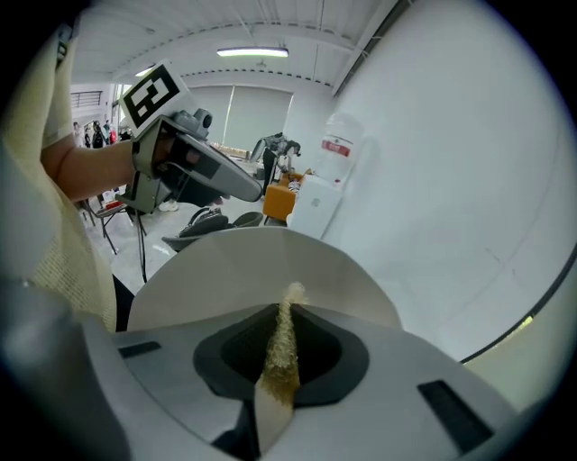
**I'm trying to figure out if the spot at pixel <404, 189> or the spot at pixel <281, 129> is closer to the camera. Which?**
the spot at pixel <404, 189>

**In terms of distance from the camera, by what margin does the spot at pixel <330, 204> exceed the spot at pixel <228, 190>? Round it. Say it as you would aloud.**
thirty-one inches

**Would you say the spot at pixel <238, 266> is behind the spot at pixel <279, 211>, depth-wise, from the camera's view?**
no

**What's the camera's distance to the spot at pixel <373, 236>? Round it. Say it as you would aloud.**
twenty inches

